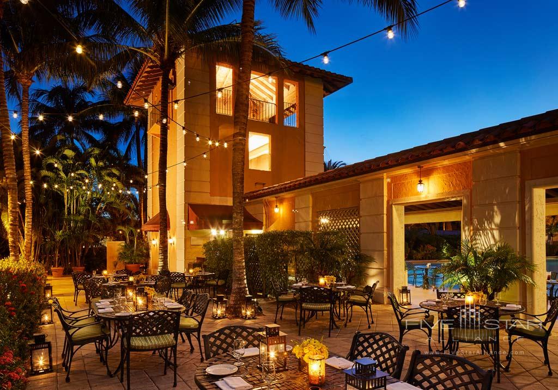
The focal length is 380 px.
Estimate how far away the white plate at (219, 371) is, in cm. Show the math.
Edges: (205, 370), (237, 370)
True size ≈ 24.5 cm
Size in the image = 237 - 205 = 32 px
Distance = focal length * true size / size in the image = 380 * 24.5 / 32 = 290.9 cm
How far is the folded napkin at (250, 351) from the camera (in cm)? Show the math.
Edges: (243, 352), (259, 350)
True size ≈ 14.0 cm
Size in the image = sqrt((259 - 243)^2 + (352 - 350)^2) = 16 px
Distance = focal length * true size / size in the image = 380 * 14.0 / 16 = 332.5 cm
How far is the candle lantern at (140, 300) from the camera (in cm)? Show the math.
Edges: (140, 287), (140, 310)
True size ≈ 35.1 cm
Size in the image = 310 - 287 = 23 px
Distance = focal length * true size / size in the image = 380 * 35.1 / 23 = 579.9 cm
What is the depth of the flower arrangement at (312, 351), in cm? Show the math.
Edges: (292, 352), (326, 346)
True size ≈ 25.7 cm
Size in the image = sqrt((326 - 292)^2 + (352 - 346)^2) = 35 px
Distance = focal length * true size / size in the image = 380 * 25.7 / 35 = 279.0 cm
